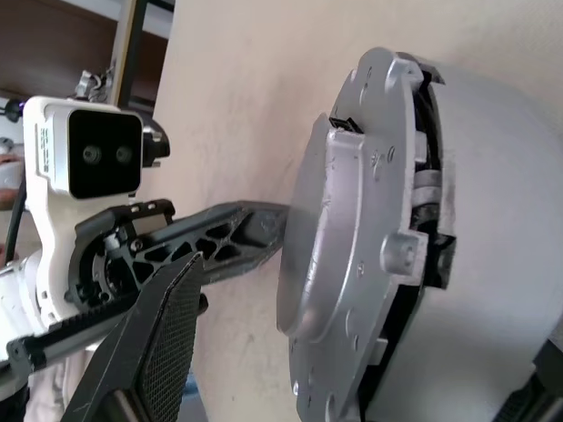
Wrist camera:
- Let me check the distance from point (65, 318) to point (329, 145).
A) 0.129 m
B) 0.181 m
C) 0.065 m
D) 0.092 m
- A
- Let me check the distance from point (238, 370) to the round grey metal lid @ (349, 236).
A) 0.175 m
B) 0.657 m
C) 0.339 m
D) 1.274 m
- A
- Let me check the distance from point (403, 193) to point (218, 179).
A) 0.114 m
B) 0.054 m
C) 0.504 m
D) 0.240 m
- D
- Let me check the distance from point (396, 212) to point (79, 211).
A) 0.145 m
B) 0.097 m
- A
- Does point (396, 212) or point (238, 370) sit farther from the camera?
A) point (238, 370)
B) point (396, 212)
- A
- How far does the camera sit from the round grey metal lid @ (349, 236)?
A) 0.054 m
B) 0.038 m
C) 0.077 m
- C
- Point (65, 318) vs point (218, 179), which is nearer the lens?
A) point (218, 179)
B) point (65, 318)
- B
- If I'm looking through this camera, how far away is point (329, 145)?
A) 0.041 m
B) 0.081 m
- B
